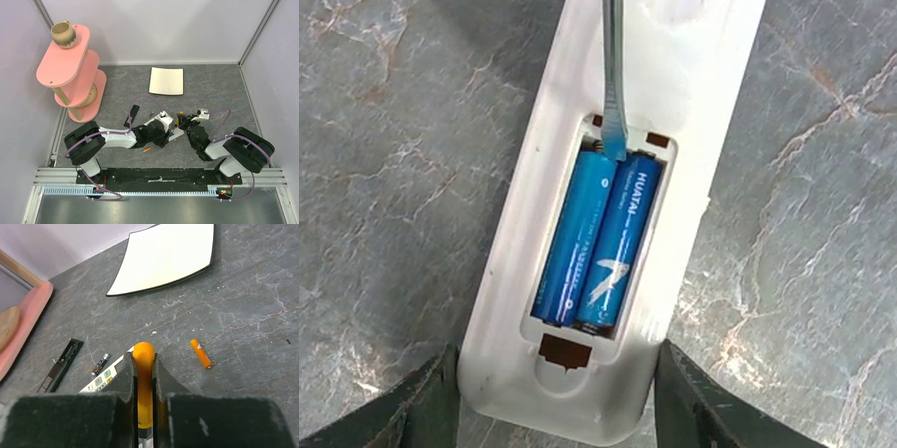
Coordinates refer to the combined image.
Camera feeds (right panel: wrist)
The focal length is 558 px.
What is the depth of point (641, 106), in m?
0.135
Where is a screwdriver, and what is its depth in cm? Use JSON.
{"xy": [611, 61], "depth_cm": 12.1}
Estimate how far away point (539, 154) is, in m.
0.136
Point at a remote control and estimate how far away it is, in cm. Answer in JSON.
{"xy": [707, 118], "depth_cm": 13.8}
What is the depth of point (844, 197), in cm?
16.7
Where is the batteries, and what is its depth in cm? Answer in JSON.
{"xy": [588, 238], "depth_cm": 13.7}
